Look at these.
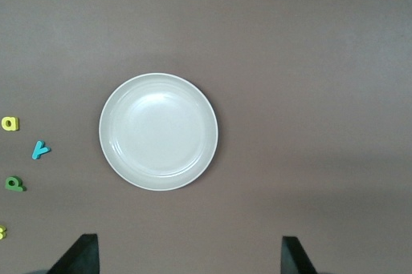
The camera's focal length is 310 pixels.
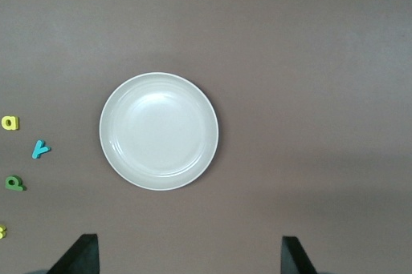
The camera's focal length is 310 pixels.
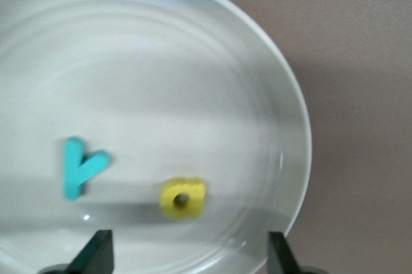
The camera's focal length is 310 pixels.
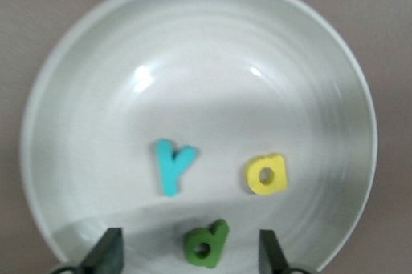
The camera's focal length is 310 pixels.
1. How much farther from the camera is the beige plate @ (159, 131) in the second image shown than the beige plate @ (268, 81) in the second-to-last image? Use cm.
37.4
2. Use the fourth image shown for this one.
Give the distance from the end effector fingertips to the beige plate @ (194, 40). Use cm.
11.2
